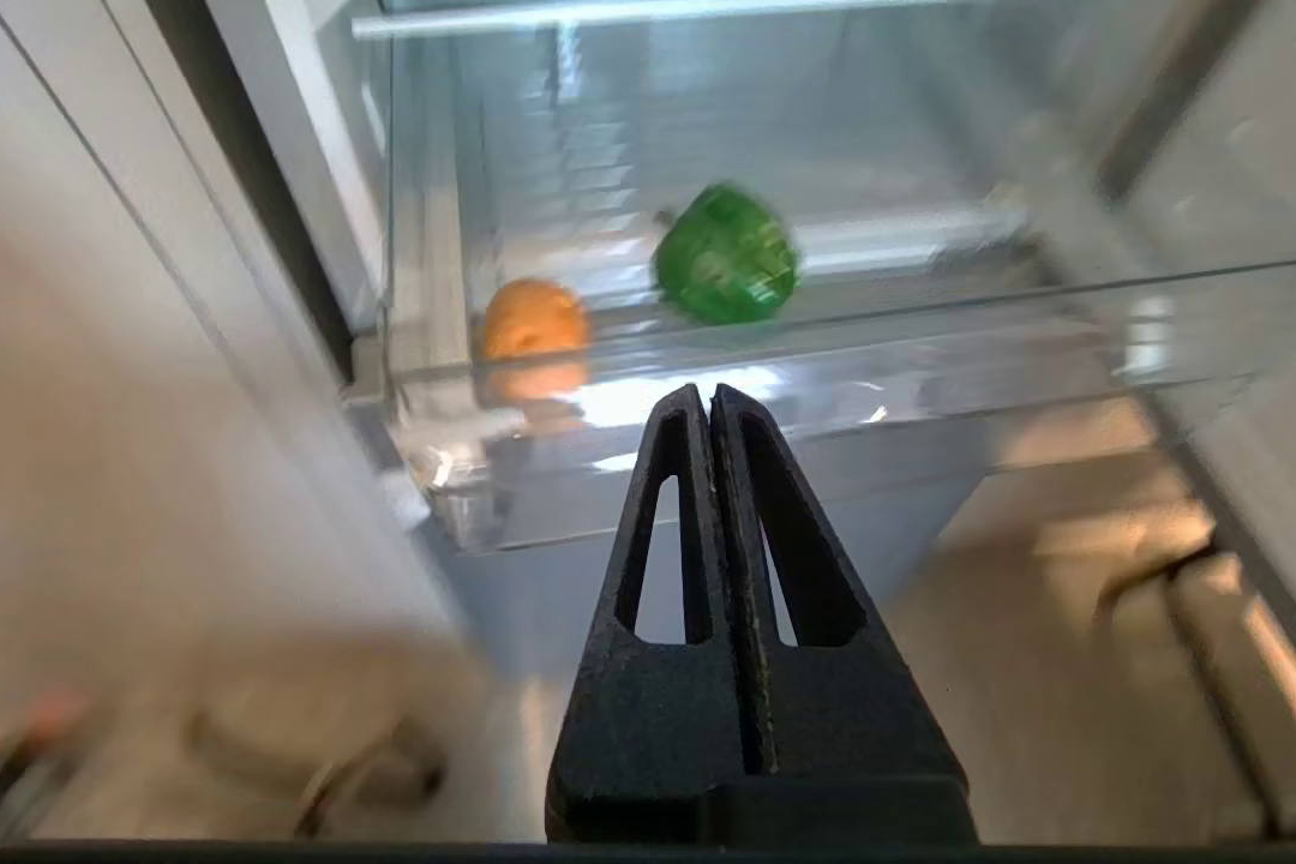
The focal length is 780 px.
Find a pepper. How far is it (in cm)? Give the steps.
Position in the image: (727, 259)
Endpoints: (675, 221), (783, 302)
Size in pixels = √((783 − 675)² + (302 − 221)²) = 135 px
Real size ≈ 9.2 cm
Distance from the camera = focal length × real size ÷ size in pixels = 780 × 9.2 ÷ 135 = 53.2 cm
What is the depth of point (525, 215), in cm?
60.4
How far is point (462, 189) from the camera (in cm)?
52.3
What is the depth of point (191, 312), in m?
0.586
